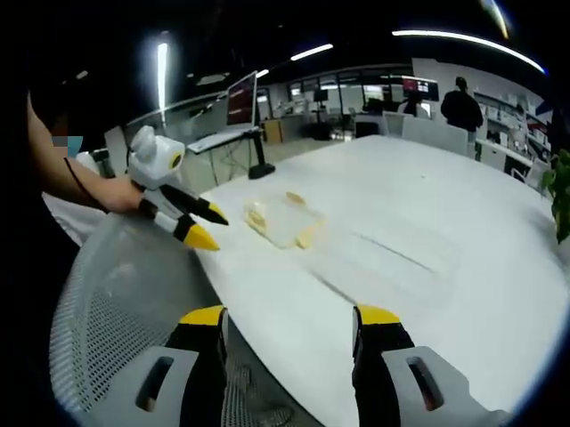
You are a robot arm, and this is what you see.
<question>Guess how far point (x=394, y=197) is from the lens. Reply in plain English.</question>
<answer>387 mm from the camera.</answer>
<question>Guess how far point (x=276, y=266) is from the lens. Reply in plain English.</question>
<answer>273 mm from the camera.</answer>
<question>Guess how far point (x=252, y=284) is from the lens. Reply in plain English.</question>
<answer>249 mm from the camera.</answer>
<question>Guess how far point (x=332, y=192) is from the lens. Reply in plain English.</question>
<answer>446 mm from the camera.</answer>
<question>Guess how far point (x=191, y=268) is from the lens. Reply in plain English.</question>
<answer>283 mm from the camera.</answer>
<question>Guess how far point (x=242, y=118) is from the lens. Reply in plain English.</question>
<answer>707 mm from the camera.</answer>
